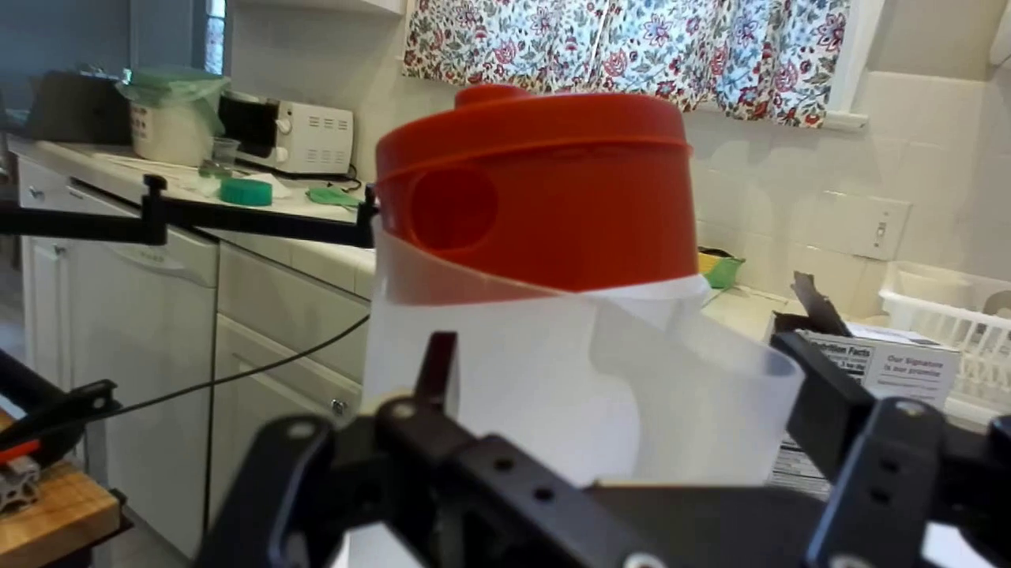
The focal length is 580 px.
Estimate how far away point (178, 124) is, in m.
1.437
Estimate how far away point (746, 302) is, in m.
1.171
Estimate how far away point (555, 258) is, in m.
0.174
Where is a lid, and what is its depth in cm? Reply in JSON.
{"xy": [500, 121], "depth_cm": 17.2}
